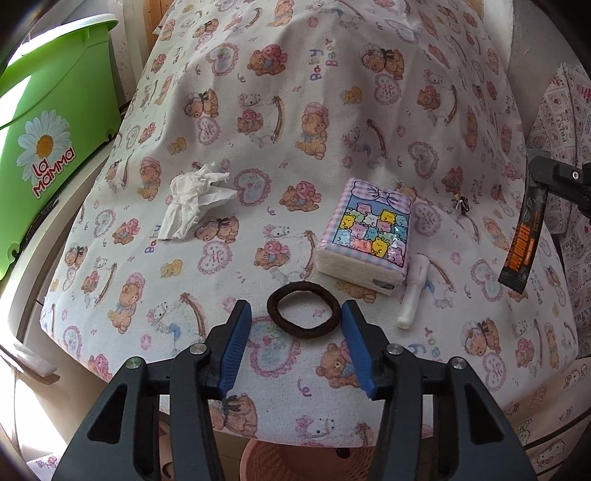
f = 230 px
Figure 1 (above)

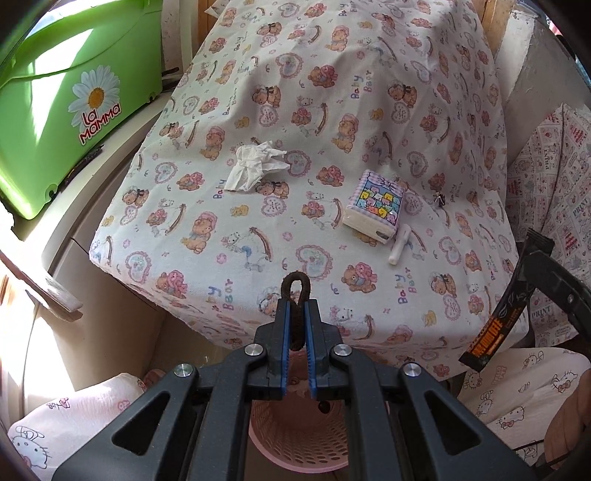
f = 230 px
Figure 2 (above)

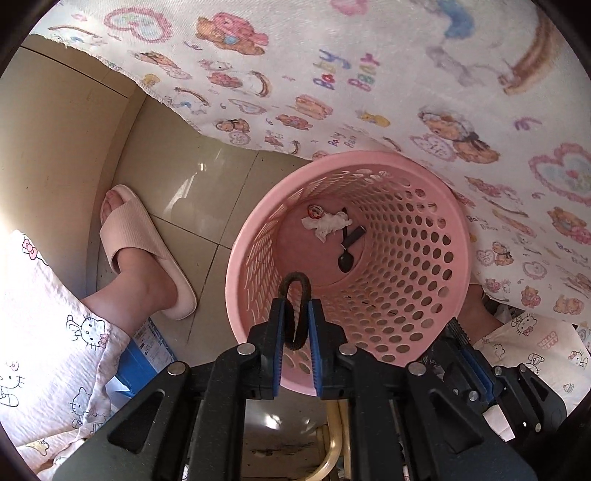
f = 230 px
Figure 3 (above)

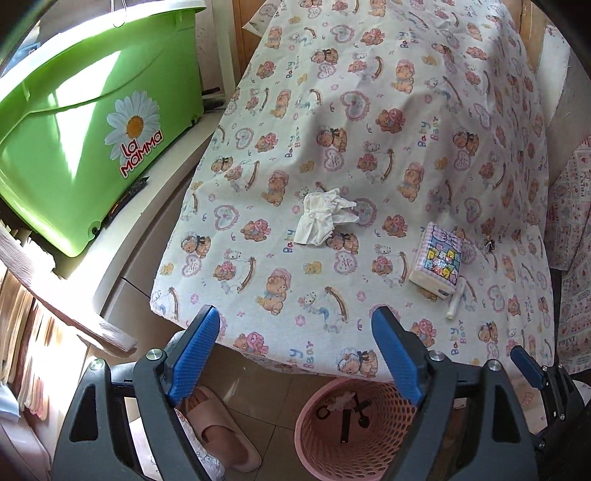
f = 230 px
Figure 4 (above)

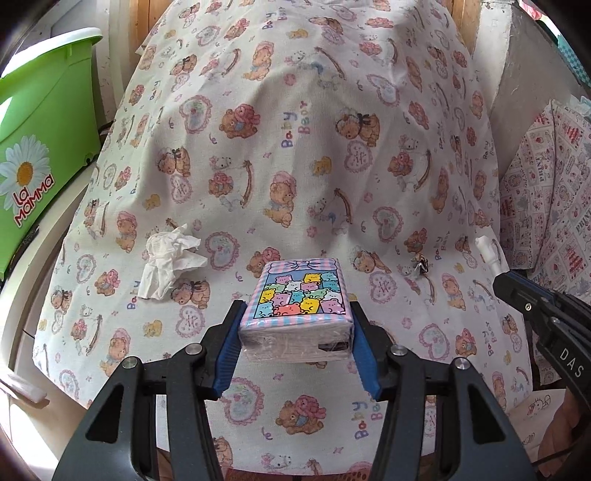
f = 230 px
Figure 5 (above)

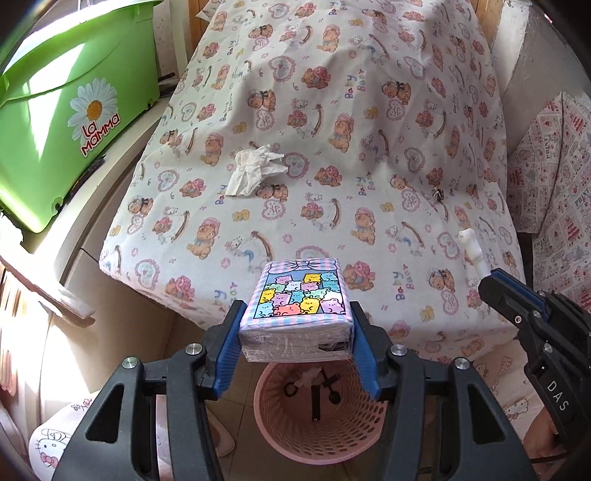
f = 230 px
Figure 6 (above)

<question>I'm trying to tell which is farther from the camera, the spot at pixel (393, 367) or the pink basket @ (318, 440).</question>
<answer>the pink basket @ (318, 440)</answer>
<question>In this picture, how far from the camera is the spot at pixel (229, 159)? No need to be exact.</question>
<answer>11 in</answer>
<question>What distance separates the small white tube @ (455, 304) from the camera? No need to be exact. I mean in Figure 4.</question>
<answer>8 in</answer>
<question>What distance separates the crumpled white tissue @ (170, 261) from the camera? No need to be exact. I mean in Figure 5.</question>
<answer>7 in</answer>
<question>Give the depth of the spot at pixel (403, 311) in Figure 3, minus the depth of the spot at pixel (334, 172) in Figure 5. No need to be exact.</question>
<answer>4 in</answer>
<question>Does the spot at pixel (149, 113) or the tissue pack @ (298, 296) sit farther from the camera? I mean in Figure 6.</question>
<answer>the spot at pixel (149, 113)</answer>
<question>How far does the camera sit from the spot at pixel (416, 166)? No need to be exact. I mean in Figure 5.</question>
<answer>7 in</answer>
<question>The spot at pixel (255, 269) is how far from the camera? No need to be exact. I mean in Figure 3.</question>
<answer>9 in</answer>
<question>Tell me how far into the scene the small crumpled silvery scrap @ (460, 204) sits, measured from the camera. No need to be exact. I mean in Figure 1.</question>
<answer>7 in</answer>
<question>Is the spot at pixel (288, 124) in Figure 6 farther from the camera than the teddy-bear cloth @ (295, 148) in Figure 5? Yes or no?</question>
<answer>yes</answer>
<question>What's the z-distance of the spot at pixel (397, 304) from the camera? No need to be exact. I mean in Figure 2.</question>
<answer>7 in</answer>
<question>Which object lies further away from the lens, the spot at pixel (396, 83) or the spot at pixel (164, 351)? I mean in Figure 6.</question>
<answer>the spot at pixel (164, 351)</answer>
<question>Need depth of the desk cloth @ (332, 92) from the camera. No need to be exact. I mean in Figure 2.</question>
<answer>9 in</answer>
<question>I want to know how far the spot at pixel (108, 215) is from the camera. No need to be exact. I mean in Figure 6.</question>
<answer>11 in</answer>
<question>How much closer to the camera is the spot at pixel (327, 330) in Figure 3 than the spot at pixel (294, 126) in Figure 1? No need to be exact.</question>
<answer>3 in</answer>
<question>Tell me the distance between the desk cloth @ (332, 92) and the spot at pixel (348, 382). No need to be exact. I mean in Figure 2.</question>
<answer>11 in</answer>
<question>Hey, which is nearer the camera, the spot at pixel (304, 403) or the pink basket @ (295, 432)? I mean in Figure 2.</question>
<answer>the pink basket @ (295, 432)</answer>
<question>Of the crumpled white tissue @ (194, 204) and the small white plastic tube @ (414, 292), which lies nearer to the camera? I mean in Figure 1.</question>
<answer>the small white plastic tube</answer>
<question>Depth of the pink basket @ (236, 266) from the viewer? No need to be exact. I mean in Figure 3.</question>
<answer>6 in</answer>
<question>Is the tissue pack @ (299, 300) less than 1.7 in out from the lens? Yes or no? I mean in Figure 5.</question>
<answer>no</answer>
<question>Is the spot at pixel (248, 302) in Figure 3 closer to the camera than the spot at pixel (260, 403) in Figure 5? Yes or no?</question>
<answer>no</answer>
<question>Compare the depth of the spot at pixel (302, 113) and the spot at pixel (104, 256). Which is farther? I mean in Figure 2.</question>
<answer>the spot at pixel (302, 113)</answer>
